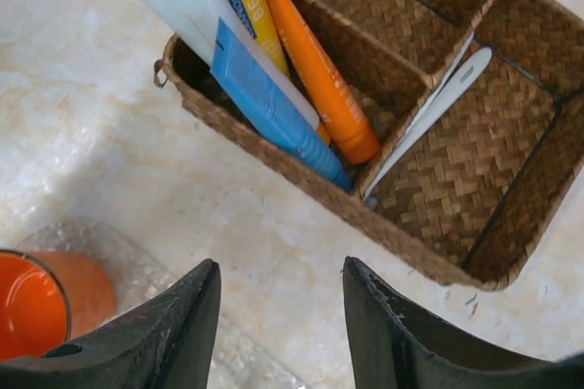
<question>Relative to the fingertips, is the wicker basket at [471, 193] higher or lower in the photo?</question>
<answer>higher</answer>
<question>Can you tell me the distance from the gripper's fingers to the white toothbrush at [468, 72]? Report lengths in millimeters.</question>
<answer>276 millimeters</answer>
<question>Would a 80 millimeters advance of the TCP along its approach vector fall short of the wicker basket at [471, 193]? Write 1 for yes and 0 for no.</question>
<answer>1</answer>
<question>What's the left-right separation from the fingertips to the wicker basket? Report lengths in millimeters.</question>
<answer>150 millimeters right</answer>
